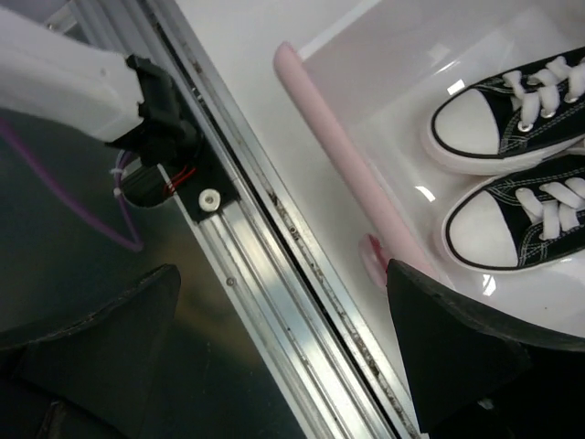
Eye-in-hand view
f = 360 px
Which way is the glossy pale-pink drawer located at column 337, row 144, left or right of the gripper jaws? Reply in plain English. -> The glossy pale-pink drawer located at column 337, row 144 lies to the gripper's right.
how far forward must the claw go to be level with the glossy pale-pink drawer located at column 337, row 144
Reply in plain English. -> The axial distance from the jaws to the glossy pale-pink drawer located at column 337, row 144 is 7.7 centimetres.
